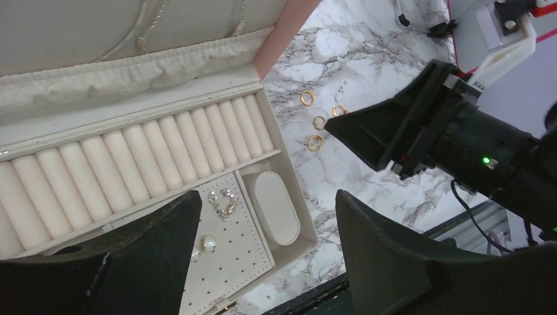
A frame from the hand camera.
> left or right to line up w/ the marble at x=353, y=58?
right
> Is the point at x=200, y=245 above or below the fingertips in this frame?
below
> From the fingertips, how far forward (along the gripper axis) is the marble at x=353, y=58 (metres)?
0.326
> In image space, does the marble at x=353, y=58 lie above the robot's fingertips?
yes
